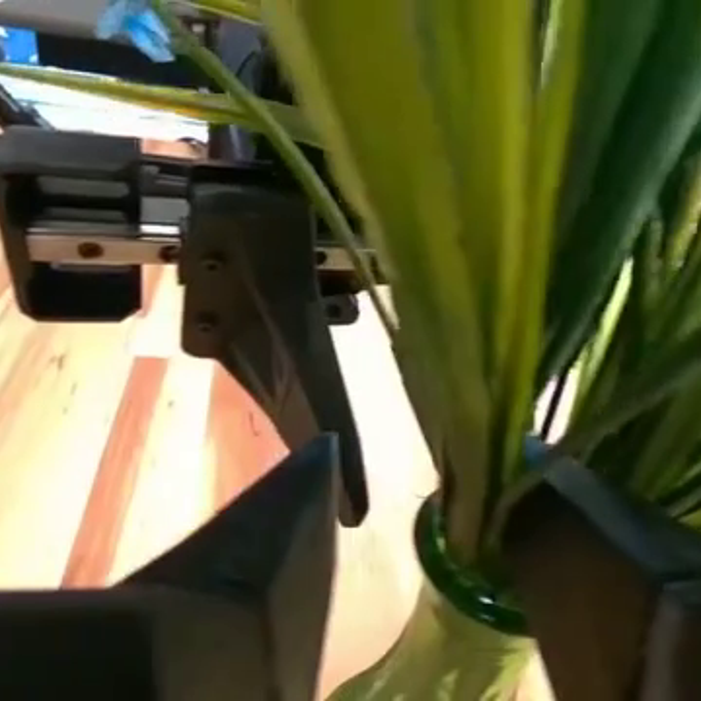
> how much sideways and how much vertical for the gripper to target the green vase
To aim the arm at the green vase, jog it 5mm right and 34mm down.
